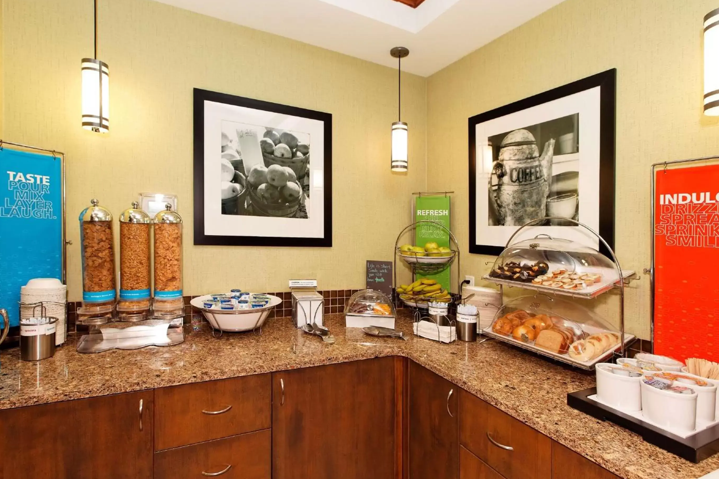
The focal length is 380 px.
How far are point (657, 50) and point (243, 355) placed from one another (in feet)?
7.17

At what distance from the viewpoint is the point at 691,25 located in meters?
1.50

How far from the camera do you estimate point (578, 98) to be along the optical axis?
1.89m

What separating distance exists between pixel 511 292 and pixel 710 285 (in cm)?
92

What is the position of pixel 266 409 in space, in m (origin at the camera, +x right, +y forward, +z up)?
(-0.39, 1.57, -0.71)

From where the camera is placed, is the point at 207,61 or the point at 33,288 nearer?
the point at 33,288

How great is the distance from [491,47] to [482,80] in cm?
20

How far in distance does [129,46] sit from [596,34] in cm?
235

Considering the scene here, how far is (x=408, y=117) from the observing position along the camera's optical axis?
2.84m

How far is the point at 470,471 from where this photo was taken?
1.50 meters

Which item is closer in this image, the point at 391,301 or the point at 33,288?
the point at 33,288

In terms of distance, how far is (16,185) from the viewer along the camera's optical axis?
5.29 feet

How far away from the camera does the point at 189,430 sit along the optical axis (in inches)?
56.5

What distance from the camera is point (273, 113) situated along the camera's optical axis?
233 centimetres

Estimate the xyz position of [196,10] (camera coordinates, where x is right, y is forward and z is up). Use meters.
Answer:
(-0.92, 2.08, 1.30)

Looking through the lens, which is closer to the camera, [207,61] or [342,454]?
[342,454]

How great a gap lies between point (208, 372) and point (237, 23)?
6.46 ft

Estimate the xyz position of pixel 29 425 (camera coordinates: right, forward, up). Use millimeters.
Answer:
(-1087, 1206, -611)

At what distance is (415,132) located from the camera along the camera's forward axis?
2.88 m

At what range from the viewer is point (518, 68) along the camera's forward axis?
2.20 metres

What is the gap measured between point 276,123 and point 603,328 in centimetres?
202

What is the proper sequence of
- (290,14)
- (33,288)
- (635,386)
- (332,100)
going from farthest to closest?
(332,100), (290,14), (33,288), (635,386)

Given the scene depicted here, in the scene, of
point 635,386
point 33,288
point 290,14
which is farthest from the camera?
point 290,14
